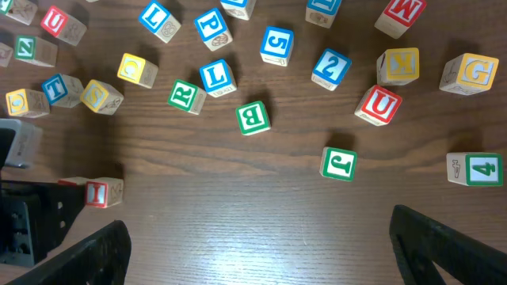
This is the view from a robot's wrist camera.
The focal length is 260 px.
Q: Say the move that gets the fingers lined up with the cube at (333, 64). [inches] Answer in JSON. Count right and down as positive.
A: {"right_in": 3, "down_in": -1}
Q: left/right distance from the fingertips to the block at (474, 167)
[inches] Answer in JSON. Positive means right.
A: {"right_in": 8}
Q: What is the remaining forward travel for the fingers to reach the block at (474, 167)? [inches] Answer in JSON.
A: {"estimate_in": 5}
